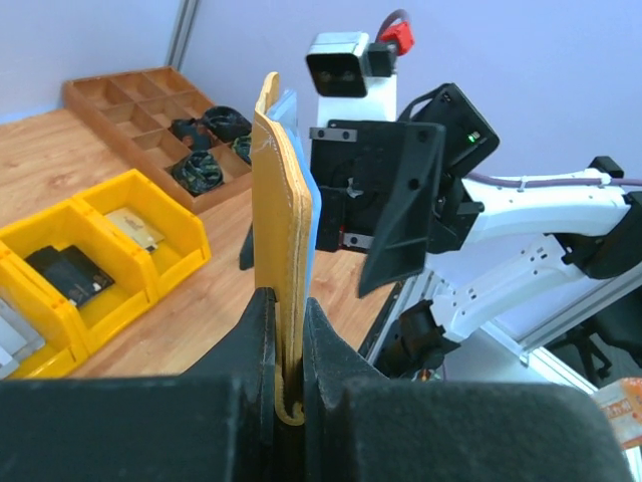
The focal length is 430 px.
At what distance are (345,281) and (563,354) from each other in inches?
89.71

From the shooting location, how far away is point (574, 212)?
0.467 meters

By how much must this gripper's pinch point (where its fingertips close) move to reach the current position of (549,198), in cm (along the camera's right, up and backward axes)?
(24.2, 6.4, -30.7)

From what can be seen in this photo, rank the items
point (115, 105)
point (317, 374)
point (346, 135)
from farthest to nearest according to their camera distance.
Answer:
point (115, 105)
point (346, 135)
point (317, 374)

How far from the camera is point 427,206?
0.961 feet

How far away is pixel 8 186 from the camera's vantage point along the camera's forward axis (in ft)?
2.042

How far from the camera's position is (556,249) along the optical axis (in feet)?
1.799

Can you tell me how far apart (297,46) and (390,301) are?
1.800 feet

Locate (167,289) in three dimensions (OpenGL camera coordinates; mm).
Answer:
(-219, -69, -603)

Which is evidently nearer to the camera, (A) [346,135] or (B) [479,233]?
(A) [346,135]

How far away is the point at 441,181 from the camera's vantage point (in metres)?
0.392

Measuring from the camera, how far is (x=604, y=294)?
84.8cm

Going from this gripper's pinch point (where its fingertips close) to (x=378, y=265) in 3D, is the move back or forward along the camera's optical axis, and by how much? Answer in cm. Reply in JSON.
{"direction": "forward", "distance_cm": 10.8}

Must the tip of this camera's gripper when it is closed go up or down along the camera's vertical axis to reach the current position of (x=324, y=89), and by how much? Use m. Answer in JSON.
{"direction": "up", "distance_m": 0.133}

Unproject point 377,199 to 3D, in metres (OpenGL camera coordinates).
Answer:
(0.042, 0.031, -0.329)

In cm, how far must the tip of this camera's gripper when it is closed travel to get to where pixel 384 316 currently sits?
70.5

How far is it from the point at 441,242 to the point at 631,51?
518 millimetres

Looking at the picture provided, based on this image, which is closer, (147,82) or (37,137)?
(37,137)

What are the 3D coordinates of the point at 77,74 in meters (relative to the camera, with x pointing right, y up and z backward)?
(-0.458, 0.312, -0.785)

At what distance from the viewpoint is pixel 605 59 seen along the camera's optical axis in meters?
0.694

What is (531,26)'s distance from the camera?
2.342 feet

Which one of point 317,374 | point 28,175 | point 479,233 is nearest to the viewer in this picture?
point 317,374

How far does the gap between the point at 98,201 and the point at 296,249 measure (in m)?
0.609

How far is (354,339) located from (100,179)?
51.5cm

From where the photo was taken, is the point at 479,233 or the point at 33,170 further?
the point at 33,170

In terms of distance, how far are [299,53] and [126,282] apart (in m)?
0.579

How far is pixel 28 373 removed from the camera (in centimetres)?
46.7
